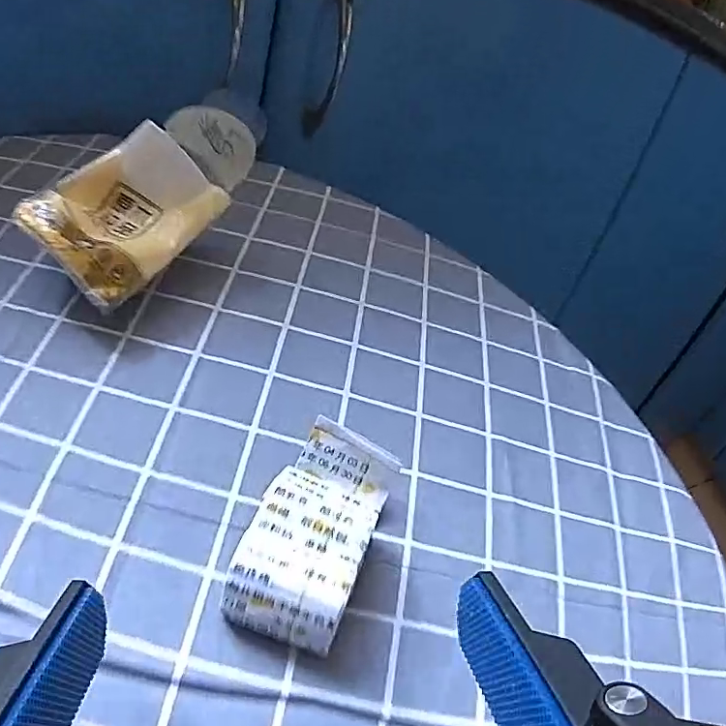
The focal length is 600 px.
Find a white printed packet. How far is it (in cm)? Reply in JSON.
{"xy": [307, 551], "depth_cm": 14.6}
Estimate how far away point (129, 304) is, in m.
0.218
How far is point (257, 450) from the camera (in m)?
0.187
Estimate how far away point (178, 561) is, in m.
0.159
